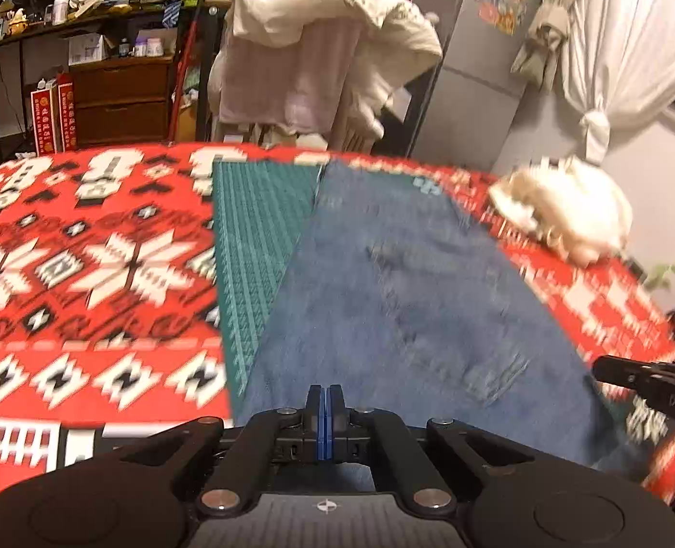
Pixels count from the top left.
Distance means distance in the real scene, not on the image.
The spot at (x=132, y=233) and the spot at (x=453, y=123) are 161.1cm apart.
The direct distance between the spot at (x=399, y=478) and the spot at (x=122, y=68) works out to 170.3cm.
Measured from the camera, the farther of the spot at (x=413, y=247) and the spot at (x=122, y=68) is the spot at (x=122, y=68).
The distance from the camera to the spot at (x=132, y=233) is 26.2cm.
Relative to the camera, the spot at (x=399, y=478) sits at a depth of 6.2cm.
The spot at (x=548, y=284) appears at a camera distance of 35.5cm.
